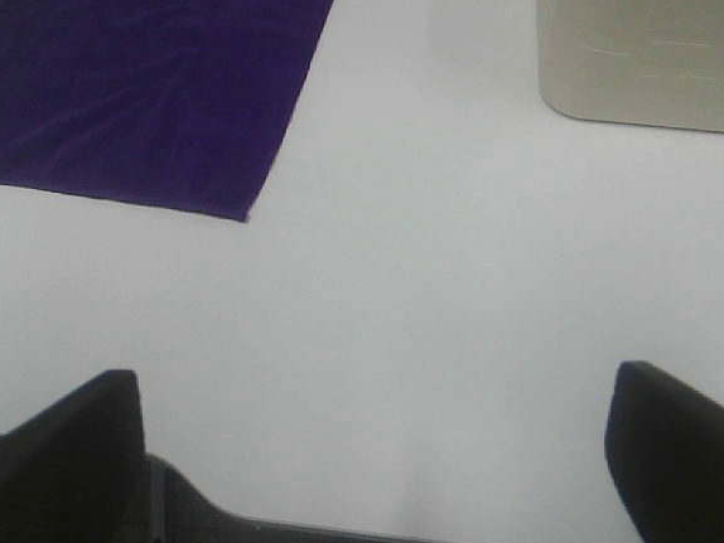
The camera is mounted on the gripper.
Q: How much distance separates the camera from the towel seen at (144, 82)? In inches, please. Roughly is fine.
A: approx. 19 in
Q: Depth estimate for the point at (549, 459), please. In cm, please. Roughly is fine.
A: approx. 34 cm
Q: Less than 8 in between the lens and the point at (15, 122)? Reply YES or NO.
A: NO
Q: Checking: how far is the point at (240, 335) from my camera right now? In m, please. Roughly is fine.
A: approx. 0.37 m
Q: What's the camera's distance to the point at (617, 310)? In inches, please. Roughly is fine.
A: approx. 15 in
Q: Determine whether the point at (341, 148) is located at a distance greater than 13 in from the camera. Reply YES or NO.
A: YES
